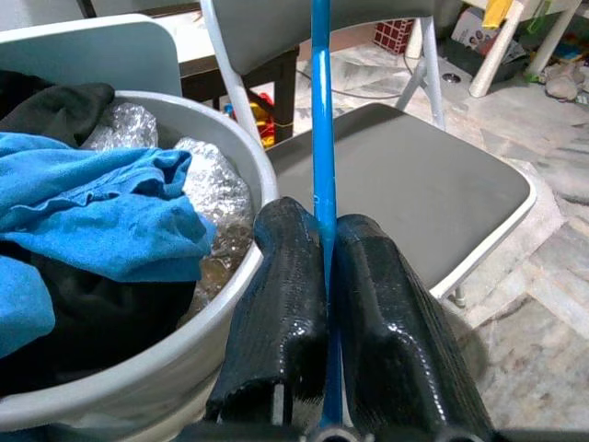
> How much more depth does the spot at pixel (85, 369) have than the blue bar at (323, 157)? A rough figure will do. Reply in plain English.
The additional distance from the camera to the spot at pixel (85, 369), beyond the blue bar at (323, 157), is 13 cm.
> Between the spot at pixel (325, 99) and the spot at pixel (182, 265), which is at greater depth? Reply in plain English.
Of the spot at pixel (325, 99) and the spot at pixel (182, 265), the one with the larger depth is the spot at pixel (182, 265).
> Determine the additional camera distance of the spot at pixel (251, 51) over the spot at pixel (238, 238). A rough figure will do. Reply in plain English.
Seen from the camera, the spot at pixel (251, 51) lies further off than the spot at pixel (238, 238) by about 13 cm.
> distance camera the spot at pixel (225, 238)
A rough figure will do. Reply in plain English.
The range from the camera to the spot at pixel (225, 238) is 34 cm.
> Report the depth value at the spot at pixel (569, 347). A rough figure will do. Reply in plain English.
Seen from the camera, the spot at pixel (569, 347) lies at a depth of 88 cm.
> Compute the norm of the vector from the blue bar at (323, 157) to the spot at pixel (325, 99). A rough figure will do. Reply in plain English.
The actual distance between the blue bar at (323, 157) and the spot at pixel (325, 99) is close to 2 cm.
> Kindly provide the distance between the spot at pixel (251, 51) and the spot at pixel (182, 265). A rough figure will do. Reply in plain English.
The straight-line distance between the spot at pixel (251, 51) and the spot at pixel (182, 265) is 35 cm.
